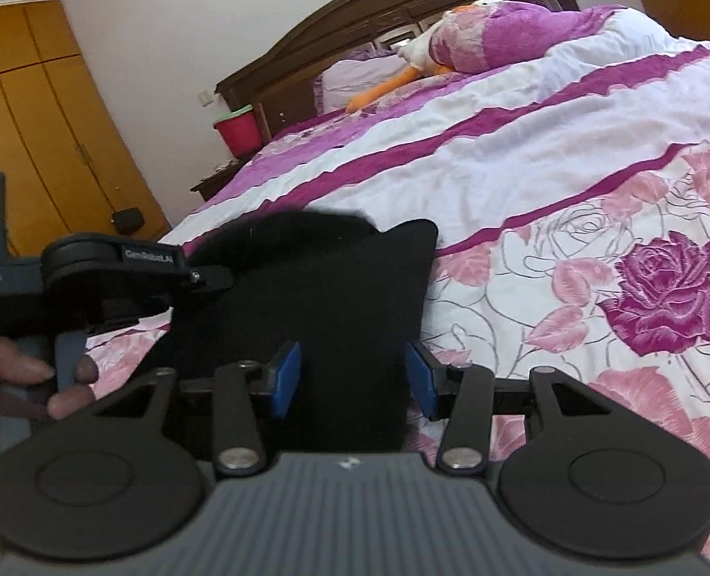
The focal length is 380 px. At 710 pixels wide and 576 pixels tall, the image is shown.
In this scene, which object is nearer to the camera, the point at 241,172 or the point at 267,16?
the point at 241,172

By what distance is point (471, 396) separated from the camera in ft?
0.267

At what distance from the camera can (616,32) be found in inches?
19.90

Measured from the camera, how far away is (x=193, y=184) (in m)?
2.401

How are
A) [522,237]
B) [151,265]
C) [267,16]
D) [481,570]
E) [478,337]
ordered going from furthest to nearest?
[267,16], [522,237], [478,337], [151,265], [481,570]

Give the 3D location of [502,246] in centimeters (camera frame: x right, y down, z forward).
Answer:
(10.4, -2.8, 25.3)

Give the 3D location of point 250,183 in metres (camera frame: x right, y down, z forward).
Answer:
(-0.336, -0.334, 1.160)

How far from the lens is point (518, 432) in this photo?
126mm

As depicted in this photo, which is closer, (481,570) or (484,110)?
(481,570)

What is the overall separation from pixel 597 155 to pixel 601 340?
20.3 centimetres

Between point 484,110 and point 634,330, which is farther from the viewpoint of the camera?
point 484,110

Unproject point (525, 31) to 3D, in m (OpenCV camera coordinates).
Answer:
(0.433, -0.631, 0.724)

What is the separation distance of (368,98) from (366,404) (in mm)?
1471

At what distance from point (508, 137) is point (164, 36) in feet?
8.102

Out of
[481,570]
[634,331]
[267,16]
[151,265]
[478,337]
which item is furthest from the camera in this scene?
[267,16]

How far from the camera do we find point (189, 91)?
2026 millimetres

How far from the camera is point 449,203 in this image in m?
0.328

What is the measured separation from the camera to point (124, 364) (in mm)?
364

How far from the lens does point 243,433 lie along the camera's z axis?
6.6 centimetres

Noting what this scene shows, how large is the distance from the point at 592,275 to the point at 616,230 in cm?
4.7

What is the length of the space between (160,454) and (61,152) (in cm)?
260.1

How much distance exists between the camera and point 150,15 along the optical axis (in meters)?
1.728

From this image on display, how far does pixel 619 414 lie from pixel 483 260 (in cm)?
19.8
